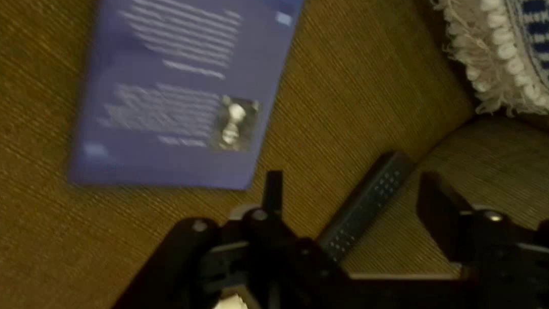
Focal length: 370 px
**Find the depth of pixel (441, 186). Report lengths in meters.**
Pixel (441, 186) sits about 0.15 m away.

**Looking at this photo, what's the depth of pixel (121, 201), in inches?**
Close to 13 in.

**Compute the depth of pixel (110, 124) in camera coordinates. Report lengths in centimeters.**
Close to 31 cm.

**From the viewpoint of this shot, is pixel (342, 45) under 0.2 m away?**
No

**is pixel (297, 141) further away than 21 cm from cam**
Yes

